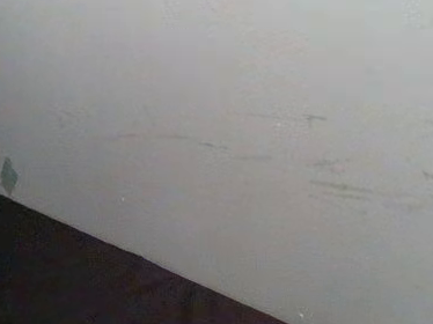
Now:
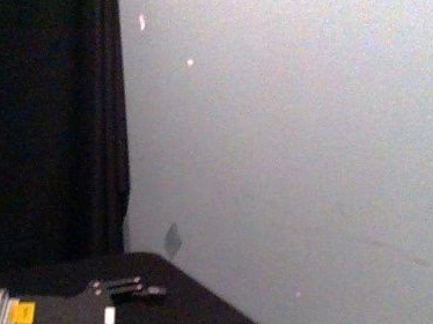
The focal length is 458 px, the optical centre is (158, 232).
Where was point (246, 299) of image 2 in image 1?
[80, 216]
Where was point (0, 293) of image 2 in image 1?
out of view
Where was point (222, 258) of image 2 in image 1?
[55, 182]
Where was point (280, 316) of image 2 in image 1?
[111, 224]
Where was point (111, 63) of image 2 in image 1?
out of view
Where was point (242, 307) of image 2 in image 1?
[79, 224]
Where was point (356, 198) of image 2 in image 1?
[156, 98]
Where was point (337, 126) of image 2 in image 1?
[134, 33]
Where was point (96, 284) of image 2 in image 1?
out of view
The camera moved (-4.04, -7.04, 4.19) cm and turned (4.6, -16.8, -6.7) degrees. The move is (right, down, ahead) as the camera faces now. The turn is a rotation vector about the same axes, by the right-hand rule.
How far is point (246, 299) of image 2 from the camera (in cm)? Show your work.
Same point in image 1: (80, 216)
Lens distortion: small
Without the rotation = (80, 216) rotated by (-4.6, 16.8, 6.7) degrees = (215, 252)
Shift in y = 252 - 299 = -47 px
Pixels from centre = 252 - 232 = 20 px
Depth = (focal length * move down - pixels from centre * move ahead) / shift = (458 * (-7.04) - 20 * 4.19) / (-47) = (-3224.32 - 83.8) / (-47) = -3308.12 / (-47) = 70.4 cm
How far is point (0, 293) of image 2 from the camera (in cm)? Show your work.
Same point in image 1: out of view, so can't triangulate
Depth by eye ≈ 39.6 cm
